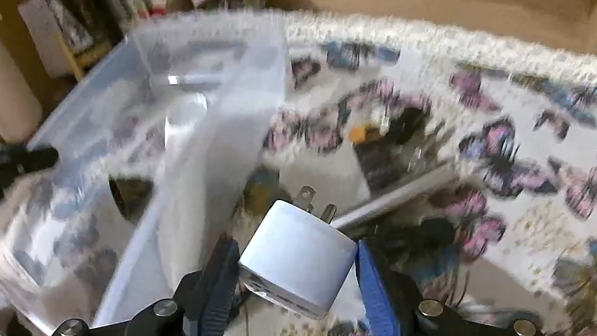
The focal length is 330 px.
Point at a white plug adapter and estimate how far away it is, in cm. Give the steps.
Pixel: (299, 258)
Opposite edges: (252, 237), (342, 285)
Apparent span = √((342 − 252)² + (285 − 237)²) = 102 px
Physical span ≈ 3.5 cm
Depth = focal length × physical span / apparent span = 330 × 3.5 / 102 = 11.3 cm
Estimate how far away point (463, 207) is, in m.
0.184
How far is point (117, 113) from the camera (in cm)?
29.0
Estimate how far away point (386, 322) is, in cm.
7.7
